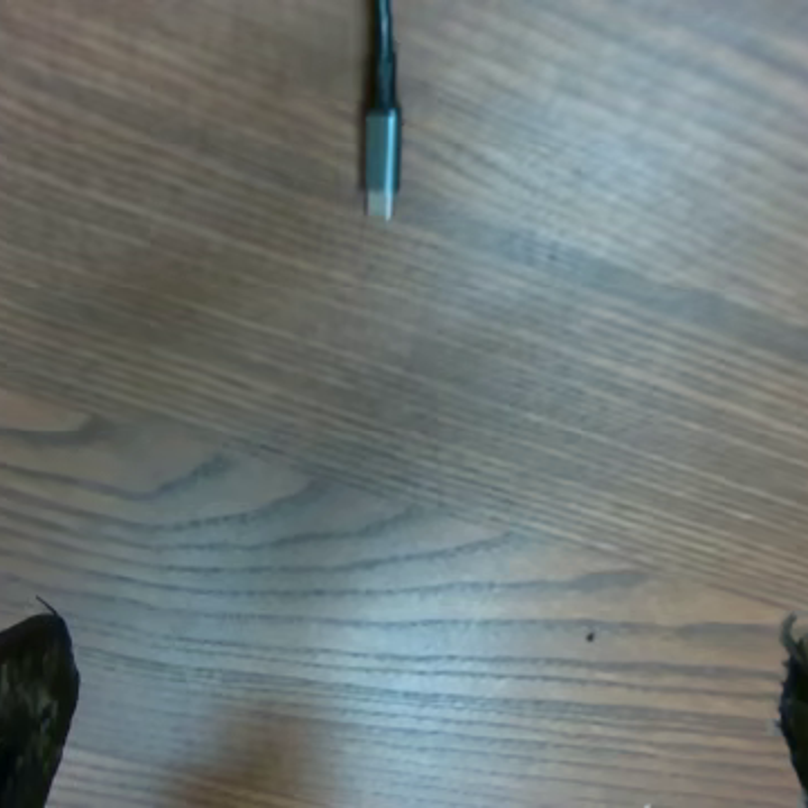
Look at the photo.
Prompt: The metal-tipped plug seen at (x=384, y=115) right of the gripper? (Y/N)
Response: N

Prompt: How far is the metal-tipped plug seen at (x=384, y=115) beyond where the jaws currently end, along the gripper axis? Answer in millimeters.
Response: 137 mm forward.

